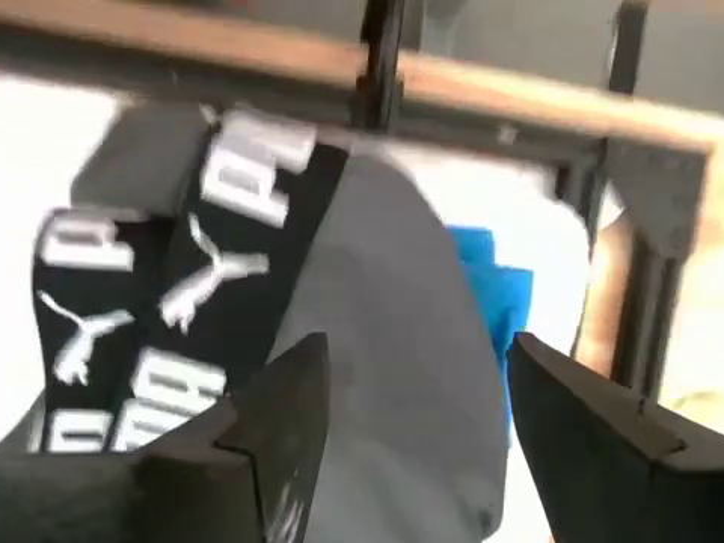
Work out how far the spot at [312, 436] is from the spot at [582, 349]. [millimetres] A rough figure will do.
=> Around 232 mm.
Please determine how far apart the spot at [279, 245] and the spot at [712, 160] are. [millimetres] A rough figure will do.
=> Around 253 mm.
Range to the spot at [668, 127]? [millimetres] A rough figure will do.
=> Around 266 mm.
